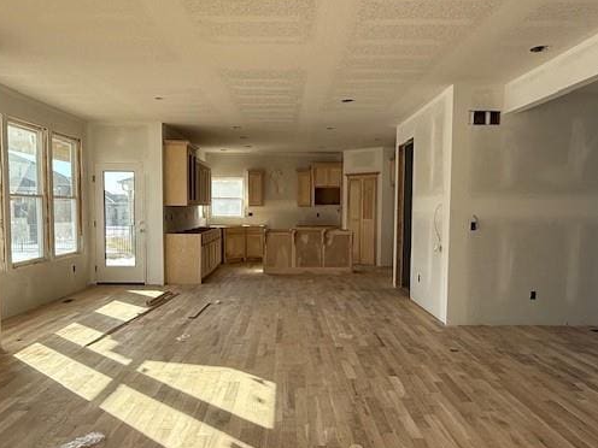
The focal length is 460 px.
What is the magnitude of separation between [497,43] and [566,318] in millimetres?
3316

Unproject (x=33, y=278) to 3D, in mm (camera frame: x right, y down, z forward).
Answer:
(-3464, 717, 5986)

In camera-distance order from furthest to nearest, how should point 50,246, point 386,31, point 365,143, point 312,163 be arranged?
point 312,163, point 365,143, point 50,246, point 386,31

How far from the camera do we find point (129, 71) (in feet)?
15.3

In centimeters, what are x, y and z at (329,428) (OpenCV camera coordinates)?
(19, 125, 279)

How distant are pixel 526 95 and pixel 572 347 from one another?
101 inches

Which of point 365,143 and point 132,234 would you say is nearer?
point 132,234

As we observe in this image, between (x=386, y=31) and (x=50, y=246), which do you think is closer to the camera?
(x=386, y=31)

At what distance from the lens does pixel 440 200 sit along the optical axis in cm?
563

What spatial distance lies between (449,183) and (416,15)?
2.46 metres

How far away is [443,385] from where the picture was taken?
3.46 m

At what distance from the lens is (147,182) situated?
7722 mm

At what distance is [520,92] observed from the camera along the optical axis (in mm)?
4932

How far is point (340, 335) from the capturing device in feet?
15.9

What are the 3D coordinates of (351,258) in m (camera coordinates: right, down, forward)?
(1.04, 0.69, 9.14)

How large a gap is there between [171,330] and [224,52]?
2.88 meters

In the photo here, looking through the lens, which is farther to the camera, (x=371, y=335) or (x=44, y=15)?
(x=371, y=335)

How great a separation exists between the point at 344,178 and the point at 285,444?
903 cm

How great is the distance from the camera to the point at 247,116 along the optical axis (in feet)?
22.7

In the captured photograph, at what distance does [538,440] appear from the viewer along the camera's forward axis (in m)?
2.65

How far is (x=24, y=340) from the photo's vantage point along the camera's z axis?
4544mm

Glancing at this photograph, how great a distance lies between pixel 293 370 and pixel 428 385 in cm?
107

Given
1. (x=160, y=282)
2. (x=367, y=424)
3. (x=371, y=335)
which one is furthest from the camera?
(x=160, y=282)
